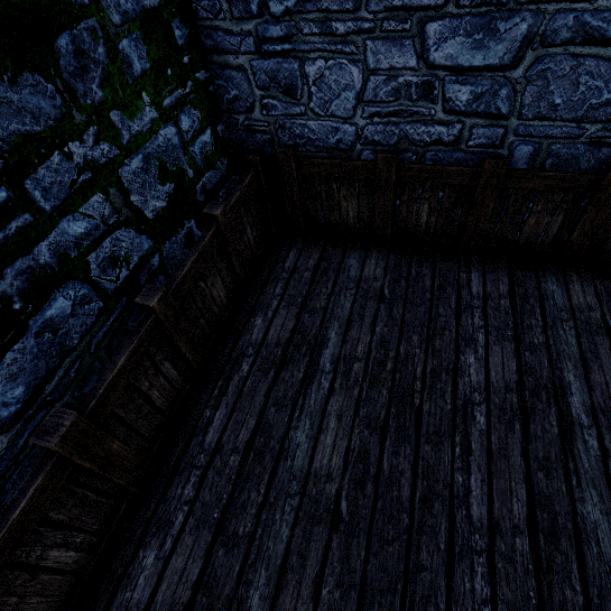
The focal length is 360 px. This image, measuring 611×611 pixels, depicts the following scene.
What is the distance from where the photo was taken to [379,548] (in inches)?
92.8

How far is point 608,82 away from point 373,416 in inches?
117

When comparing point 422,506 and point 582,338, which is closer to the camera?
point 422,506

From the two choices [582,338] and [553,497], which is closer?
[553,497]

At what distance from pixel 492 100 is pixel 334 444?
2956 mm

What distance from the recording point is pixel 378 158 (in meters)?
3.29

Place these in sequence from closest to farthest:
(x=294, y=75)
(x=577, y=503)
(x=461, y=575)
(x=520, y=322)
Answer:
(x=461, y=575) → (x=577, y=503) → (x=294, y=75) → (x=520, y=322)

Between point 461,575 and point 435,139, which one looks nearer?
point 461,575

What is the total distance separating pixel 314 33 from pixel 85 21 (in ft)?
5.21

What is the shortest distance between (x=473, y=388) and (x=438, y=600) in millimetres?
1444

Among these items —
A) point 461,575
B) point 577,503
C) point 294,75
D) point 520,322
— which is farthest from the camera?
point 520,322

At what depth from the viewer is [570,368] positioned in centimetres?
295

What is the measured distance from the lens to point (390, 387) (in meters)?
3.04

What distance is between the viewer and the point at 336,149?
343 centimetres

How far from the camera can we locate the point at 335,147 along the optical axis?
342 centimetres

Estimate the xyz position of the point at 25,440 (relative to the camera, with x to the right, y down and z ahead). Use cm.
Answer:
(-163, 78, 215)

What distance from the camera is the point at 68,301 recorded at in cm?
226

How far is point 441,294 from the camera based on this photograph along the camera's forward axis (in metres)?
3.58

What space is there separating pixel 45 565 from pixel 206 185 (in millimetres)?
2987

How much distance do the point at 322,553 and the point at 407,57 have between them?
3.59 metres

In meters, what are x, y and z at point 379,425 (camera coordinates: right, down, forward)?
(0.59, 0.94, 2.84)

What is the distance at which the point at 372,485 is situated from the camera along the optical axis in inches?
102

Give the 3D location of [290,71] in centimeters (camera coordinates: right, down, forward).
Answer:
(-12, -201, 300)
